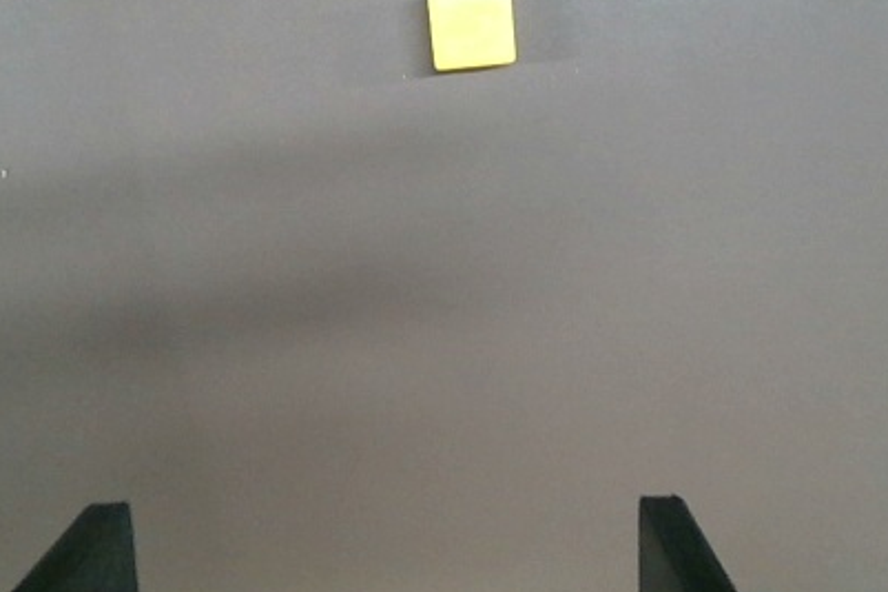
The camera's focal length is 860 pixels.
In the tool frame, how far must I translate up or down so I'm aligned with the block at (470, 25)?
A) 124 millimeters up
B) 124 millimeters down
A)
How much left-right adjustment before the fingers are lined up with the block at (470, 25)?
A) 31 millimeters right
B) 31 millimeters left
A)
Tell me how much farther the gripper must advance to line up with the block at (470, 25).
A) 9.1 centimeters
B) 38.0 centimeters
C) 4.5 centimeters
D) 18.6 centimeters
B)
